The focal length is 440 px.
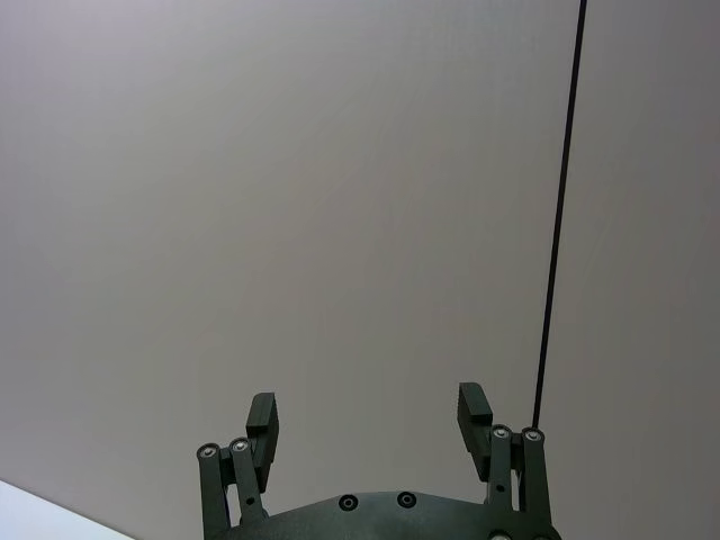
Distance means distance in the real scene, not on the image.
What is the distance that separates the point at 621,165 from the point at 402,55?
184 mm

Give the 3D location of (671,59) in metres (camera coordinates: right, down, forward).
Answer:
(0.203, -0.137, 0.285)

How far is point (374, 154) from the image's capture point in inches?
14.37

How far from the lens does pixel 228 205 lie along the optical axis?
42.0cm

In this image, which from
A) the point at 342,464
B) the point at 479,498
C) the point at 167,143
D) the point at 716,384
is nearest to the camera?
the point at 716,384

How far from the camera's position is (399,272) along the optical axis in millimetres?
361

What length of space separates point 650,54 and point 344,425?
358 mm

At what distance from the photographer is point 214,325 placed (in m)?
0.433

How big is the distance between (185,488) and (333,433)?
190mm

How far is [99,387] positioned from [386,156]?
0.410 metres

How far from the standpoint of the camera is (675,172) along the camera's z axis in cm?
28.7

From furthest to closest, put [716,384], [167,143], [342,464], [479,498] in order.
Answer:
[167,143]
[342,464]
[479,498]
[716,384]

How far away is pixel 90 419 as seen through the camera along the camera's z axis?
504 millimetres

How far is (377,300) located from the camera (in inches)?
14.53

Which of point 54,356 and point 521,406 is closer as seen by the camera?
point 521,406

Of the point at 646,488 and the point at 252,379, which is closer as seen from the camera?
the point at 646,488

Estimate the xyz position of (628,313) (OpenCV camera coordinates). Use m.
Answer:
(0.185, 0.029, 0.301)

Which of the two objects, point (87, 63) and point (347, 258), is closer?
point (347, 258)

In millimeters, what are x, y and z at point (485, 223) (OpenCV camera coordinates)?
(97, -36, 335)

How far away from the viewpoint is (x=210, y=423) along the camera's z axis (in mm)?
440

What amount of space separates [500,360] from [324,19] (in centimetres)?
31.7

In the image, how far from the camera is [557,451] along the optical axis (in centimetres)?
32.2

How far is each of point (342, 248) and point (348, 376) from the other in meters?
0.111
